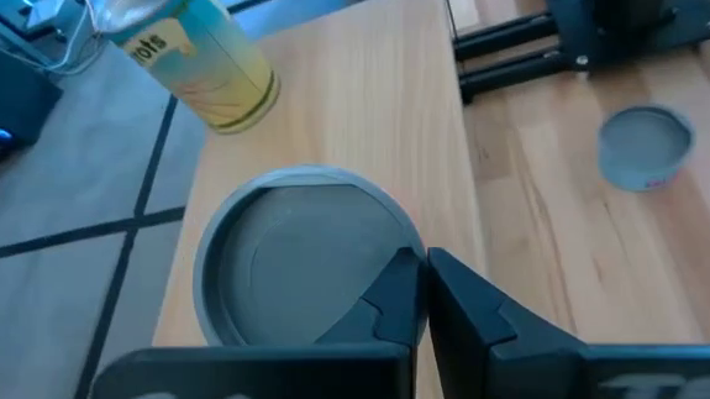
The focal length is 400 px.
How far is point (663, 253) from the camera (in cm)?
29.2
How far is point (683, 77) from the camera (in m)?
0.349
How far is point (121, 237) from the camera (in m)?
1.796
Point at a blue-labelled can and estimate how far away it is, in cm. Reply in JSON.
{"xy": [162, 17], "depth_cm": 22.1}
